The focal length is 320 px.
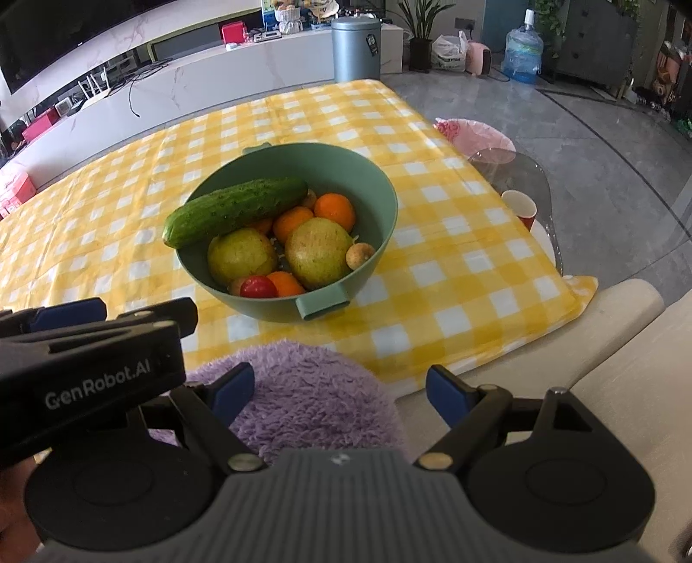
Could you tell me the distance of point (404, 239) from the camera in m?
0.34

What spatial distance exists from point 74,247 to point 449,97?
1.75 m

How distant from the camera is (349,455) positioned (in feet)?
0.19

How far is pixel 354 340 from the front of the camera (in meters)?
0.28

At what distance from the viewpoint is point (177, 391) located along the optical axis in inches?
3.43

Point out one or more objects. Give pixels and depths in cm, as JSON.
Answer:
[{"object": "purple fluffy cushion", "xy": [312, 398], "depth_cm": 16.8}]

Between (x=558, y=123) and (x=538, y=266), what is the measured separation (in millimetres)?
1702

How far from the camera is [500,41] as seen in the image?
1.66 m

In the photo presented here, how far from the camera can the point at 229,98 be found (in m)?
1.48

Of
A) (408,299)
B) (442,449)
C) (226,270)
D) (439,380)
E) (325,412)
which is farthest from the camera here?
(408,299)

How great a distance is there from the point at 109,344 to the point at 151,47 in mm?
2131

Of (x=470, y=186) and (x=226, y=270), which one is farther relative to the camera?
(x=470, y=186)

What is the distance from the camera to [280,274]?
0.901 ft

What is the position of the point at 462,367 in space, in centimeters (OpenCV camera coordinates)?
(11.3, 7.1, 28.3)

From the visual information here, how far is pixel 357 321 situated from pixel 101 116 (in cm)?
190.5

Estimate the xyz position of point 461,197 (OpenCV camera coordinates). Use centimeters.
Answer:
(15.1, -11.7, 37.8)

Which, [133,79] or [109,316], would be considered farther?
[133,79]

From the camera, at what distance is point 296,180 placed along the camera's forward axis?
0.31m
